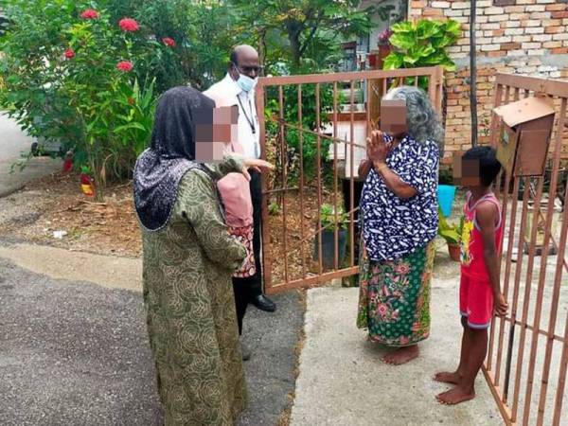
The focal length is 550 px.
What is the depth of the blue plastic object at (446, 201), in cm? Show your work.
Endpoints: (447, 184), (445, 217)
True size: about 34.6 cm
Size in the image = sqrt((447 - 445)^2 + (217 - 184)^2) = 33 px
Depth = focal length * true size / size in the image = 550 * 34.6 / 33 = 576.7 cm
